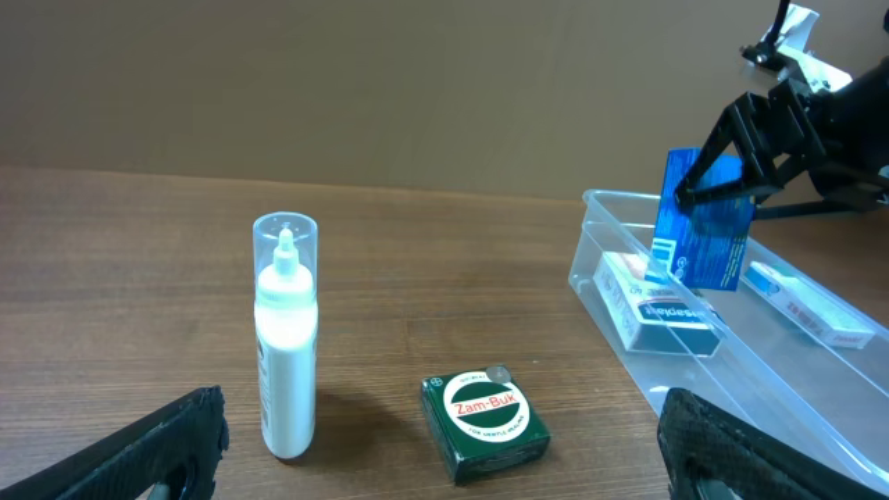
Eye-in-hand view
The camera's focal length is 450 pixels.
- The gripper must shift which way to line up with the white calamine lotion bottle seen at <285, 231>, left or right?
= left
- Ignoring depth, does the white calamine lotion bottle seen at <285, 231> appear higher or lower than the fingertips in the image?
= higher
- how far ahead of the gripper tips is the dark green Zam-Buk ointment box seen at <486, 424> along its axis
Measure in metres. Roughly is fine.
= 0.13
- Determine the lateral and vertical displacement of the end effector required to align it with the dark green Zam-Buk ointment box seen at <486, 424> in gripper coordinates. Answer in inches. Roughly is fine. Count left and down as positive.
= [-1, 6]
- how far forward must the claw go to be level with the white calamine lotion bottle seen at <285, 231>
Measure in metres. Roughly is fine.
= 0.12
